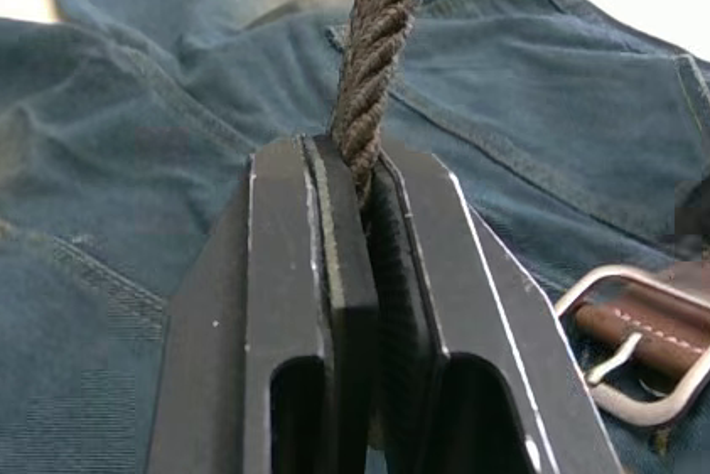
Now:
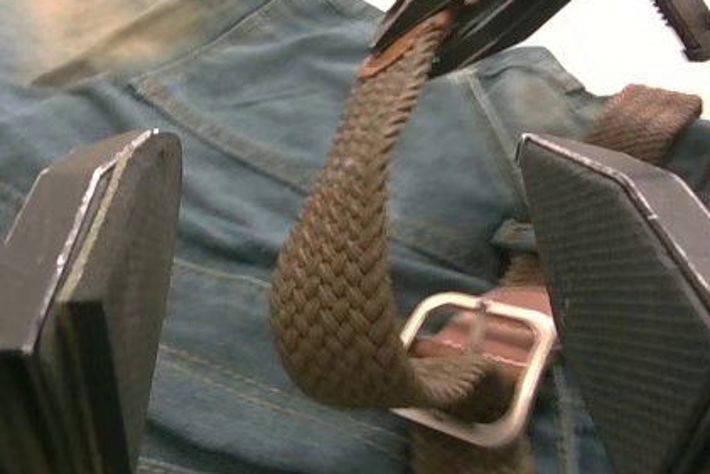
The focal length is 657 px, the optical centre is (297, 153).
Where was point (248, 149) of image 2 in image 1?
[433, 111]
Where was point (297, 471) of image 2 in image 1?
hidden
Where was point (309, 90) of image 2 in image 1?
[509, 70]
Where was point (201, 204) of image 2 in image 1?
hidden
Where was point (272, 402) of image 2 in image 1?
hidden
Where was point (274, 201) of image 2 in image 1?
[448, 160]
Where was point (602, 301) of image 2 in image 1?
on the gripper
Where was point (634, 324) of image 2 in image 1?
on the gripper
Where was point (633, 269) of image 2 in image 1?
on the gripper
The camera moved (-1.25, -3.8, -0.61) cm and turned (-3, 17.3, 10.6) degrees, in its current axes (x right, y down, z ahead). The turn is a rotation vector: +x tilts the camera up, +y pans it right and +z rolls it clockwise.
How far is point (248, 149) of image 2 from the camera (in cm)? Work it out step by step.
Match in image 1: (433, 111)
Lens distortion: small
Corrected for the turn = (433, 111) rotated by (3, -17.3, -10.6) degrees = (221, 71)
Parallax in y = 71 - 149 = -78 px
Pixels from centre = 71 - 153 = -82 px
Depth = (focal length * move down - pixels from centre * move ahead) / parallax = (657 * (-3.8) - (-82) * (-0.61)) / (-78) = (-2496.6 - 50.02) / (-78) = -2546.62 / (-78) = 32.6 cm
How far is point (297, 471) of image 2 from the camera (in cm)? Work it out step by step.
Match in image 1: hidden, so can't triangulate
Depth ≈ 20.3 cm
